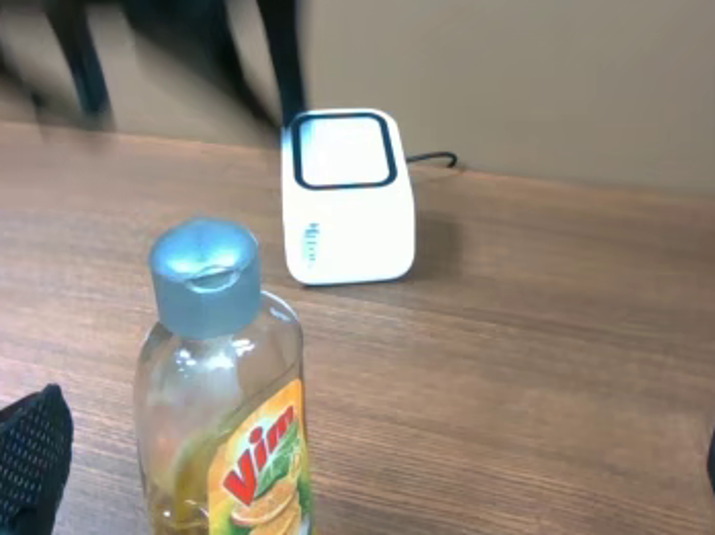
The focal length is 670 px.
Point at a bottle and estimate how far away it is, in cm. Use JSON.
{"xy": [218, 380], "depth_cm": 19.8}
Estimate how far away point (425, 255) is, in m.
0.502
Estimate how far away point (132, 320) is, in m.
0.426
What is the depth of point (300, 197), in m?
0.451
